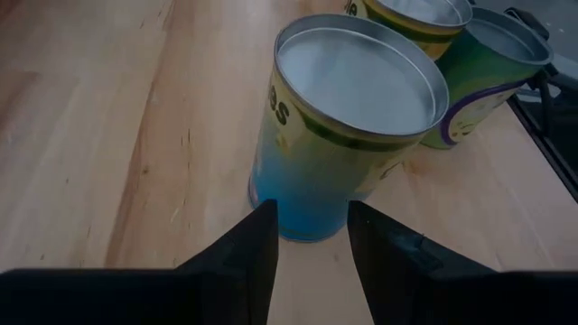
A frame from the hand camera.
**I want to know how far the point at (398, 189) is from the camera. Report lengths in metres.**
0.203 m.

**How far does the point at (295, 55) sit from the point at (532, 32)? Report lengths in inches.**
Close to 7.4 in.

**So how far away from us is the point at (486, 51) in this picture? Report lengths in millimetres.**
Roughly 171 mm.

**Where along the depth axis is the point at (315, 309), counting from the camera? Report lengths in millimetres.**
149 mm.

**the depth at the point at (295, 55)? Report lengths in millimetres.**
Roughly 112 mm from the viewpoint.

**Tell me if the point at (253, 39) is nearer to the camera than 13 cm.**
no

